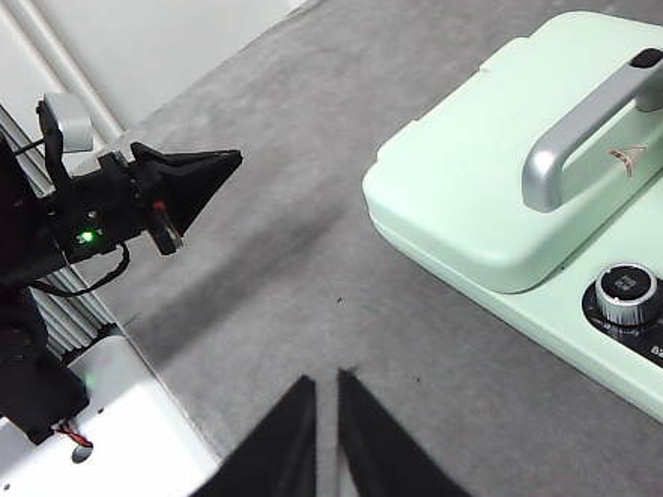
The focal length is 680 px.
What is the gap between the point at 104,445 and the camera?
22.11 inches

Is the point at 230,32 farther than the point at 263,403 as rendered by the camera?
Yes

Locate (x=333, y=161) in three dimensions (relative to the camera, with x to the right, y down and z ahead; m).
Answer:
(0.002, -0.091, 0.699)

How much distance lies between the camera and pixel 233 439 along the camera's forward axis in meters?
0.513

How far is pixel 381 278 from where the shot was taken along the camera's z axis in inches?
22.34

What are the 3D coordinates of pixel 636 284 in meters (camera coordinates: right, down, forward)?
(0.175, 0.021, 0.393)

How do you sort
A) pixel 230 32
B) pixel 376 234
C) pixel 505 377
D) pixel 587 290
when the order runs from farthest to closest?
pixel 230 32 > pixel 376 234 > pixel 505 377 > pixel 587 290

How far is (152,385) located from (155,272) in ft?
0.438

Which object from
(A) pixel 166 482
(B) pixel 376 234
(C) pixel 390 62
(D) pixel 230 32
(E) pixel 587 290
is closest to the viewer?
(E) pixel 587 290

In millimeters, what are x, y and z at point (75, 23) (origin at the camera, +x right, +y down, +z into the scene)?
(-528, -467, 1392)

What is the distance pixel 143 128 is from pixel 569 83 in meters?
0.572

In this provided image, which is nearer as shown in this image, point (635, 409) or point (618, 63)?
point (635, 409)

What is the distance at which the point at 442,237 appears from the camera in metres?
0.459

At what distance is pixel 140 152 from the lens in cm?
48.2

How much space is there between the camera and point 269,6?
1614 mm

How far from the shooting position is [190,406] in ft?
1.798

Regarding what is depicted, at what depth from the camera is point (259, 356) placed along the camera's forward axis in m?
0.558

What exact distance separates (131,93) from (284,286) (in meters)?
1.087

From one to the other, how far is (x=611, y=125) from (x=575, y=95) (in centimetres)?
5.8

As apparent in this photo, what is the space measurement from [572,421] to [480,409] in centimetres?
5.8

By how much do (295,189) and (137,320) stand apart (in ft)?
0.658

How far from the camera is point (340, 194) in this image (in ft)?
2.164

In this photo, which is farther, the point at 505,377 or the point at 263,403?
the point at 263,403
